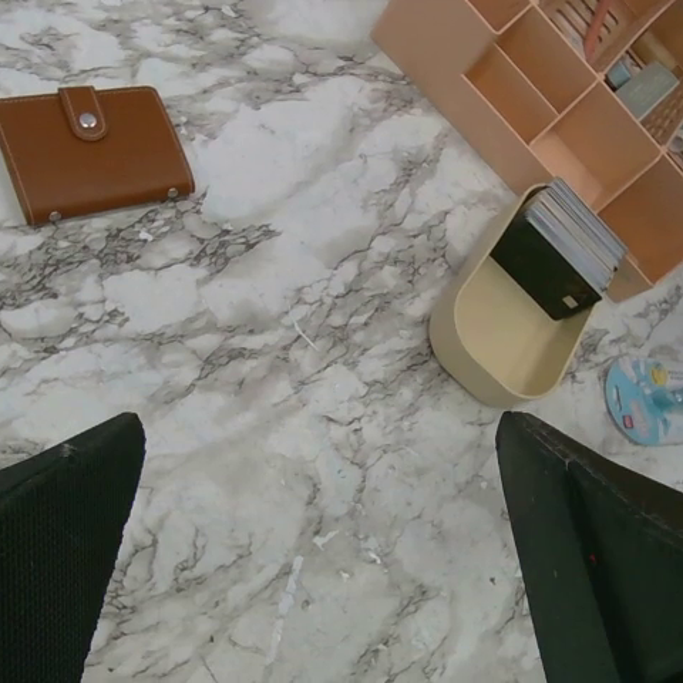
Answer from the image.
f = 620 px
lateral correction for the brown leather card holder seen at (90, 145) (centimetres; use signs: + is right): -15
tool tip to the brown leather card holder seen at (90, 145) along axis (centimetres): 26
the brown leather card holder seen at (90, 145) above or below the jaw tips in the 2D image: above
